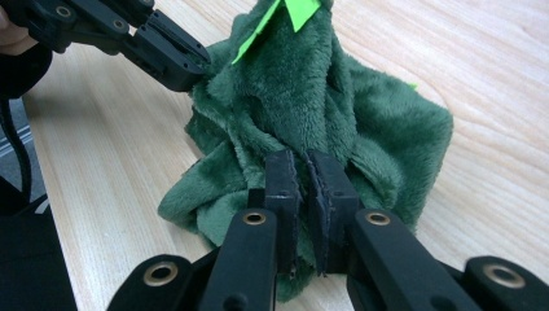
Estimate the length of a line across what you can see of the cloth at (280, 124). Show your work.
Physical size ≈ 12.7 cm
Edge pixels: (193, 100), (437, 169)
Apparent size = √((437 - 193)² + (169 - 100)²) = 254 px
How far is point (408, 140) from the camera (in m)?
0.125
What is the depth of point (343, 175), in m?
0.084
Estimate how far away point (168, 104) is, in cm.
22.7
